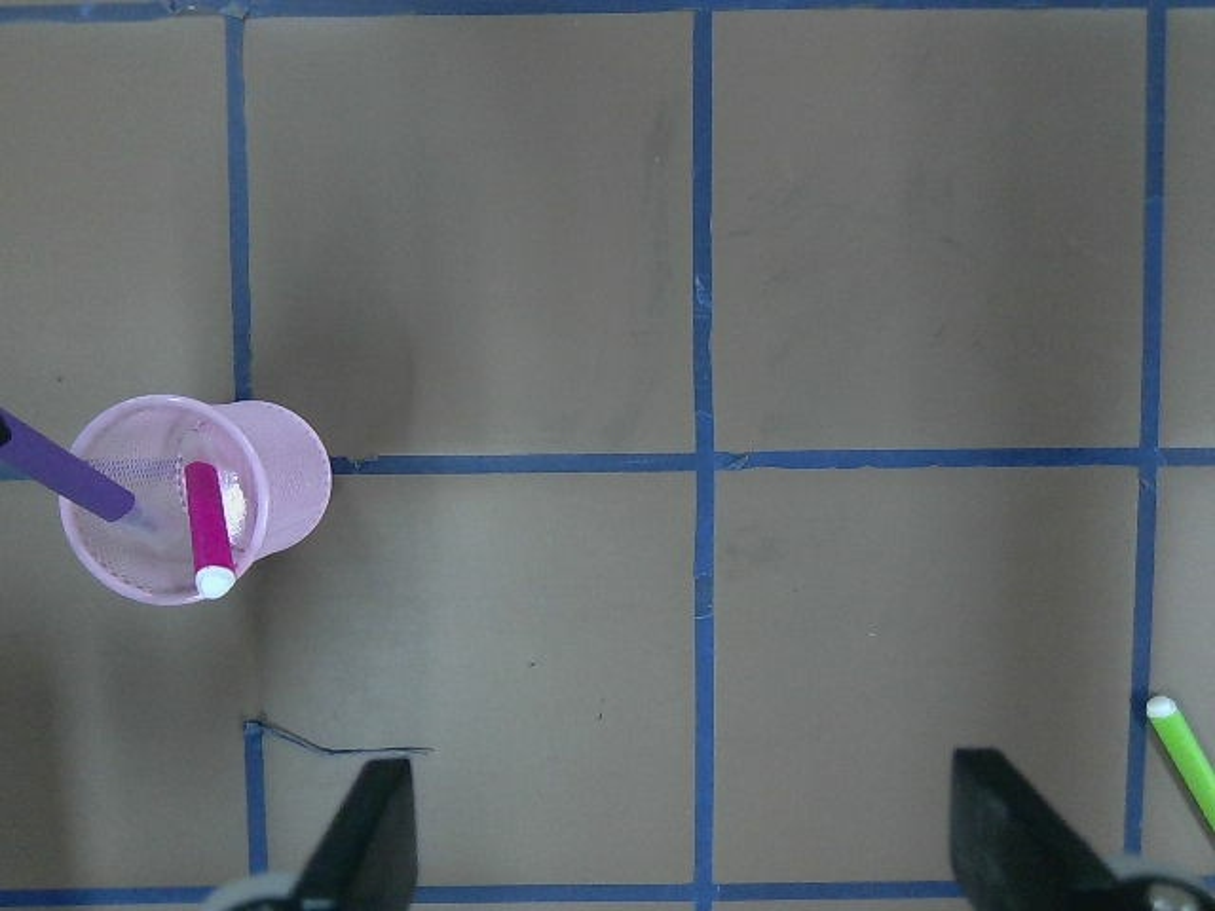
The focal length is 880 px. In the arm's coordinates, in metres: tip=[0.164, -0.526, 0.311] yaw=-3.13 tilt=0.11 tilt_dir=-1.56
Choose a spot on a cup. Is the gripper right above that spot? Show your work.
Cup: pixel (304, 484)
Where the gripper would land: (636, 560)
Error right in the picture: about -0.161 m
Error up in the picture: about 0.046 m
Picture right, in the arm's axes = (cos(yaw), sin(yaw)) = (cos(-3.13), sin(-3.13)) = (-1.000, -0.012)
Picture up, in the arm's axes = (-sin(yaw), cos(yaw)) = (0.012, -1.000)
Move = error right * picture right + error up * picture up = -0.161 * (-1.000, -0.012) + 0.046 * (0.012, -1.000) = (0.162, -0.044) m
New position = tip + move = (0.164, -0.526) + (0.162, -0.044) = (0.326, -0.570) m
Distance to move = sqrt(0.162^2 + (-0.044)^2) = 0.168 m
Lined up (within 0.02 m)? 0.168 >= 0.02, so no
